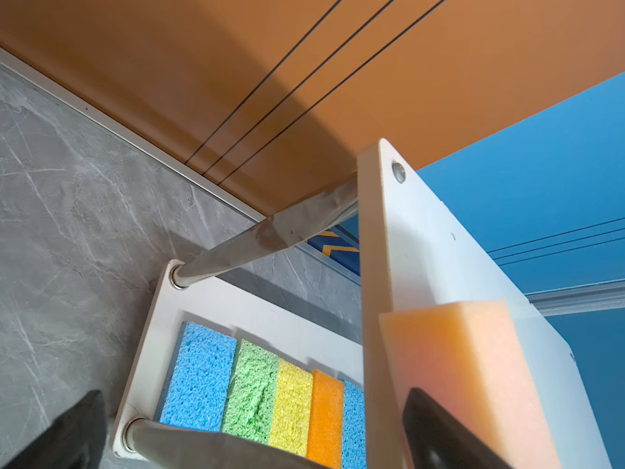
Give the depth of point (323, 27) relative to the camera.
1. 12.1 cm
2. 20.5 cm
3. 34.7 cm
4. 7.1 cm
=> 3
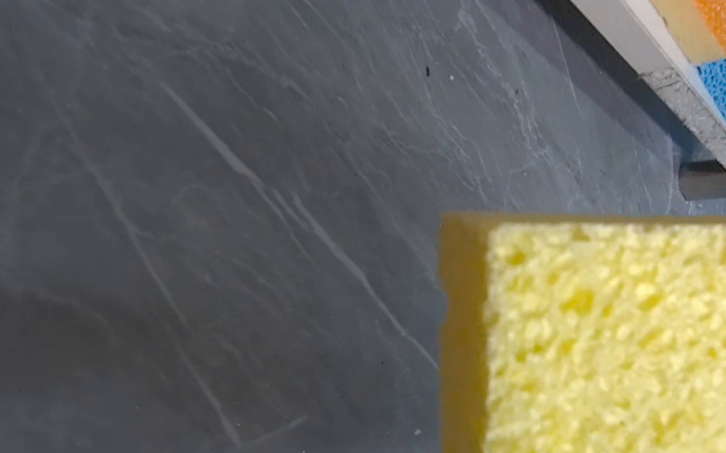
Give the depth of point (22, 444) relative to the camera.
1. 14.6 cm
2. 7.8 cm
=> 1
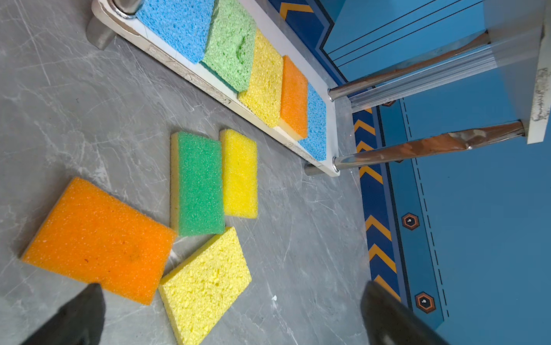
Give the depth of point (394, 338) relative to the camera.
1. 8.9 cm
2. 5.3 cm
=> 1
